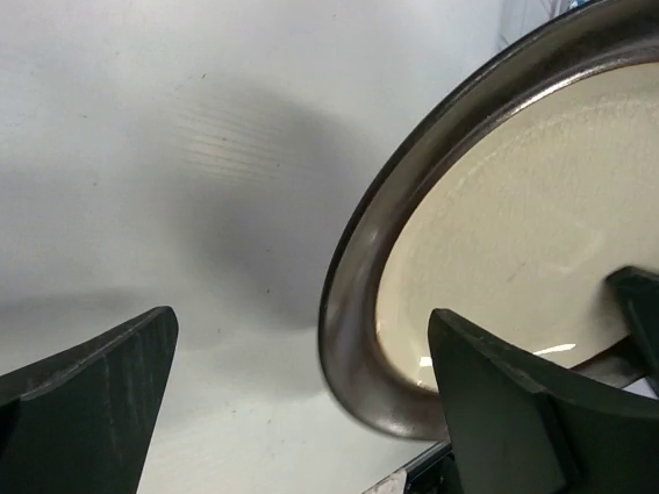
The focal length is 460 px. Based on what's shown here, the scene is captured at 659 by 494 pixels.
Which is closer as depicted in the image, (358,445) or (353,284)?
(353,284)

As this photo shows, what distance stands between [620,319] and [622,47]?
0.163m

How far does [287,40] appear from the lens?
0.250 m

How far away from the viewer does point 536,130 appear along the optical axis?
0.448 feet

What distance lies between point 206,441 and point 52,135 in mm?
173

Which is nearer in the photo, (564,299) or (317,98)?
(564,299)

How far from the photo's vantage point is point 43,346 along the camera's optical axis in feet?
0.565

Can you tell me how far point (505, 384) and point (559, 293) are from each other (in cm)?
13.8

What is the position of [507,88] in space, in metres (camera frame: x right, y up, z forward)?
(0.045, 0.040, 0.116)

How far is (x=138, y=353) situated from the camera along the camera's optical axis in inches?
4.61

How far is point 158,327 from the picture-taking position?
13.2 centimetres

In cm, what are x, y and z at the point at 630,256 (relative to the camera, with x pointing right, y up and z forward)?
(13.8, -0.4, 20.9)

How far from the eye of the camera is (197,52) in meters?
0.207

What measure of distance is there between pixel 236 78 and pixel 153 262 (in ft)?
0.324

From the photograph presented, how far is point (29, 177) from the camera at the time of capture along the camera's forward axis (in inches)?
6.31

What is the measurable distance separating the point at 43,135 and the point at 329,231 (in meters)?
0.180

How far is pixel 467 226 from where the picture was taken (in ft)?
0.505

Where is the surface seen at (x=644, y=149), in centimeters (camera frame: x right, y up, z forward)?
(11.3, 3.5, 16.5)

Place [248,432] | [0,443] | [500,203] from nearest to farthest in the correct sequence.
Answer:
[0,443] < [500,203] < [248,432]

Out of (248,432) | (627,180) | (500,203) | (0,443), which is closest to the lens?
(0,443)

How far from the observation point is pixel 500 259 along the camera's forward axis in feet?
0.587

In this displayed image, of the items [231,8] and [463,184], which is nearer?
[463,184]

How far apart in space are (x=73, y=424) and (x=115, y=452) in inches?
0.86
